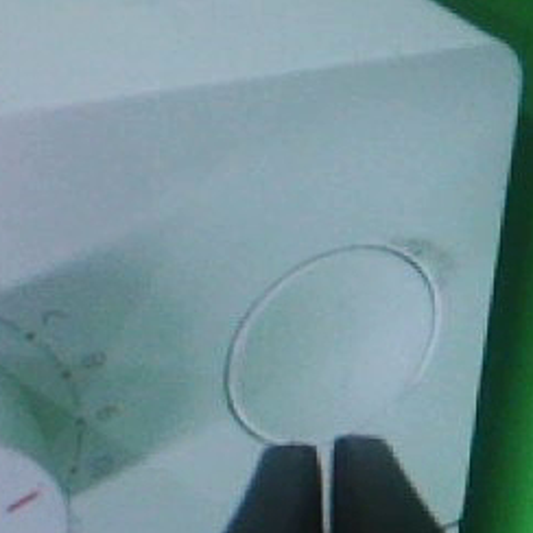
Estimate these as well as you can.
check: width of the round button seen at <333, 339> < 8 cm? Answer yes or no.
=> yes
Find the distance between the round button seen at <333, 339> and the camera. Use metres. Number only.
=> 0.155
